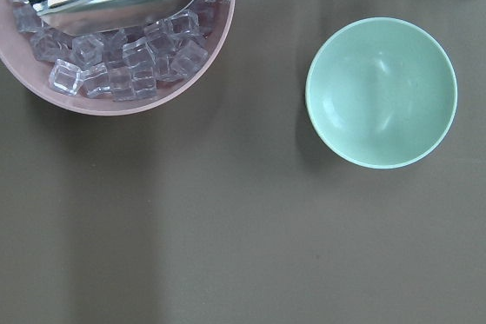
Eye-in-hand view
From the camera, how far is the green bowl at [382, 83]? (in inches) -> 15.6 in
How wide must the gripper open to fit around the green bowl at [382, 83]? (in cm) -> 13.2 cm
